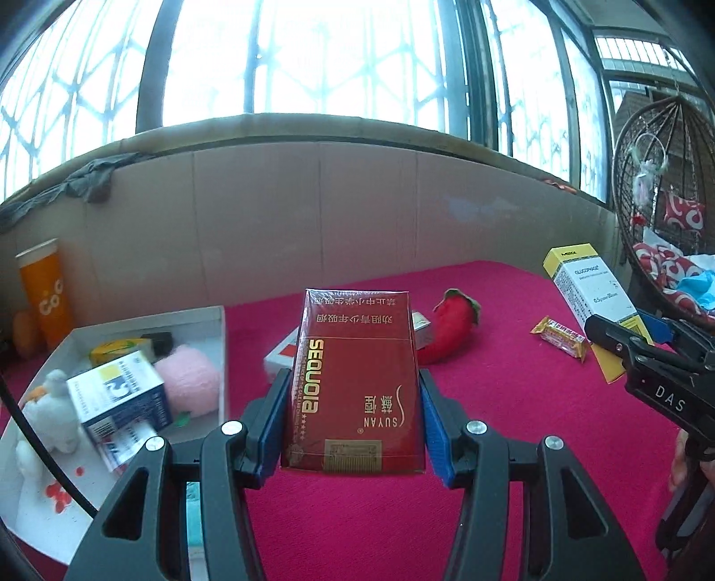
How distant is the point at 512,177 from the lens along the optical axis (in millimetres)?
596

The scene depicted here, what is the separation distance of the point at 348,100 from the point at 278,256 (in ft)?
1.581

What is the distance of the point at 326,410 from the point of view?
9.5 cm

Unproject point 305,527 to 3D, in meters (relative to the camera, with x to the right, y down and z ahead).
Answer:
(-0.029, 0.133, 0.122)

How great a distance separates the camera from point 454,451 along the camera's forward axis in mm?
71

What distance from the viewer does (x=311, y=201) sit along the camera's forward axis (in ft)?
1.351

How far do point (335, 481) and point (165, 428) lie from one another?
143 millimetres

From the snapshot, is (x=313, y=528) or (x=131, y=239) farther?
(x=131, y=239)

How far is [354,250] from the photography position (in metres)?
0.475

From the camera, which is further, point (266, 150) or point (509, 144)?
point (509, 144)

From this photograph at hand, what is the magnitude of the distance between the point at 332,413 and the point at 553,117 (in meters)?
1.694

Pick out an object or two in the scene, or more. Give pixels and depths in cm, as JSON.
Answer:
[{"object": "glossy red cigarette pack", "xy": [358, 380], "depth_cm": 10.3}, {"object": "white tray", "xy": [215, 322], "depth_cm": 31.0}]

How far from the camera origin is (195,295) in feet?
1.242

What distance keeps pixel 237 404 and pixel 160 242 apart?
278 mm

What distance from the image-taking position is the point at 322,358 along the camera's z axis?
0.109m

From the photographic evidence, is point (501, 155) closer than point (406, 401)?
No

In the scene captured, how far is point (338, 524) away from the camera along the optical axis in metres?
0.125

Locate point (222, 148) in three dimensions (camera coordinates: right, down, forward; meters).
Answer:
(-0.192, -0.225, 0.322)
